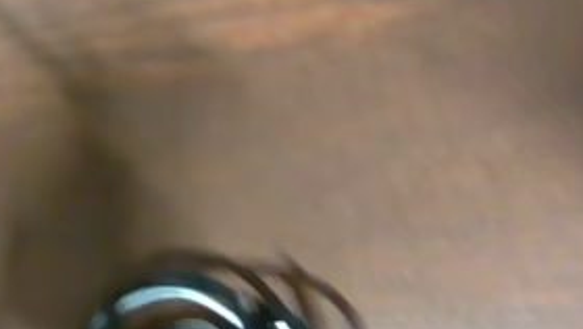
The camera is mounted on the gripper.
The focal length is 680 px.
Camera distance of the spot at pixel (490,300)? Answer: 0.235 metres
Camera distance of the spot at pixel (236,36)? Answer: 0.309 metres
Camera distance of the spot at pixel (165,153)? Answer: 0.315 metres
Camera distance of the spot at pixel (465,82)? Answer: 0.255 metres
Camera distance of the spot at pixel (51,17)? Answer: 0.374 metres
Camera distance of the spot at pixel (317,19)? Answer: 0.291 metres
